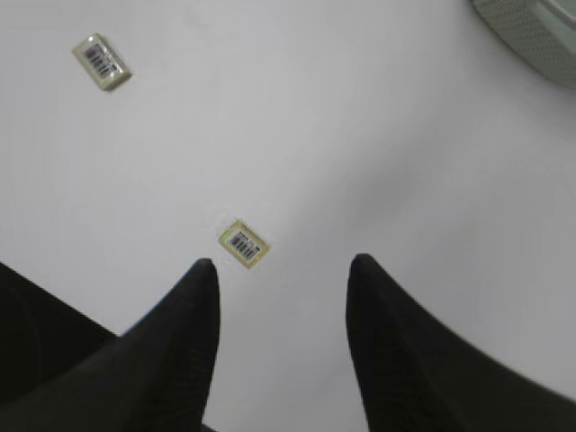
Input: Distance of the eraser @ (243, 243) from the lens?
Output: ~323 mm
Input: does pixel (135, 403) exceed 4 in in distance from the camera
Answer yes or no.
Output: No
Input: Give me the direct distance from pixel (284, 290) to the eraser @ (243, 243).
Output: ~53 mm
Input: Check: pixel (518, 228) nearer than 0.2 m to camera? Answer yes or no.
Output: No
